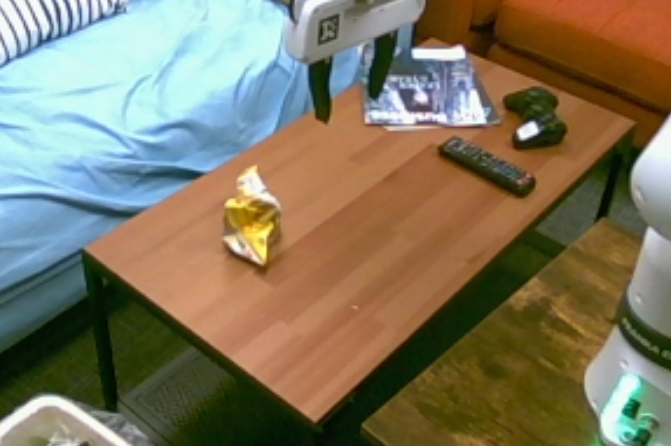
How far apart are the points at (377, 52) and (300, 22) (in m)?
0.16
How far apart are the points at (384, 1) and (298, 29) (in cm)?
12.8
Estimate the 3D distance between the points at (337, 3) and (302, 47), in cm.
6.3
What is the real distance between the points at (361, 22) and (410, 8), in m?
0.08
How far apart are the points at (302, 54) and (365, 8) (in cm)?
10.1
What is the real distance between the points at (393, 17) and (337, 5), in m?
0.10
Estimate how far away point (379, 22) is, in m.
1.08
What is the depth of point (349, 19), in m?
1.05
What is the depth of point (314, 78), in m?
1.09
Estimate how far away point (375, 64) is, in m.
1.14
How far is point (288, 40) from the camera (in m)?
1.03
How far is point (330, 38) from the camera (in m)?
1.04
